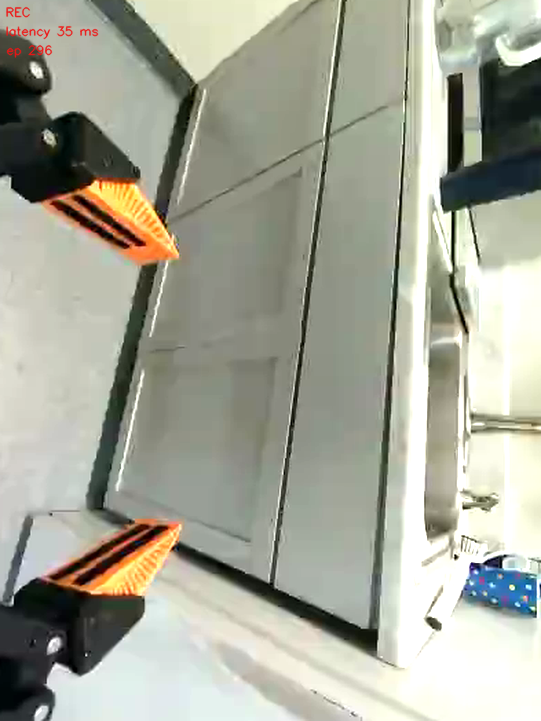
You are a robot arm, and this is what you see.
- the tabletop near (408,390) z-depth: 49.6cm
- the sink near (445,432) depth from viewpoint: 86.6cm
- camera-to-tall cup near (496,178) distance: 64.8cm
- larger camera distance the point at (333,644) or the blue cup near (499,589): the blue cup near (499,589)
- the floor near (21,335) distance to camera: 77.9cm
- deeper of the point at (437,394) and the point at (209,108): the point at (209,108)
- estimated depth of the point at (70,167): 10.8cm
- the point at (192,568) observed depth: 58.6cm
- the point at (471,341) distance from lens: 101.9cm
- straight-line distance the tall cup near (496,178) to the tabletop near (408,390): 44.8cm
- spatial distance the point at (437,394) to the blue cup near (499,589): 45.1cm
